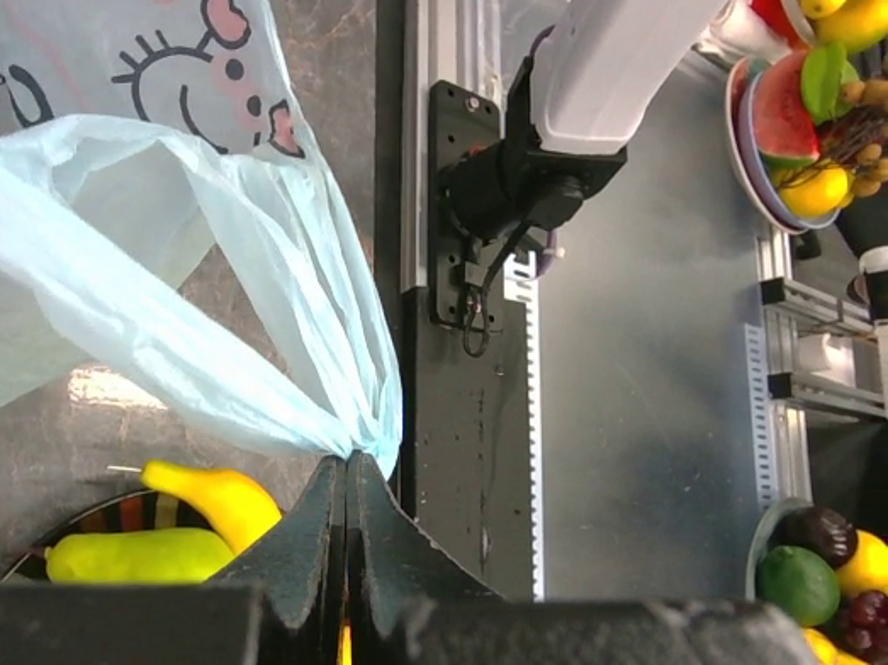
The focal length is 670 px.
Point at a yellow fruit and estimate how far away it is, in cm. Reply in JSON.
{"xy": [863, 574], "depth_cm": 64.2}
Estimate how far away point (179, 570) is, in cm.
29.9
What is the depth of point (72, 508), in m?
0.346
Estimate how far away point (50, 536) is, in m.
0.315
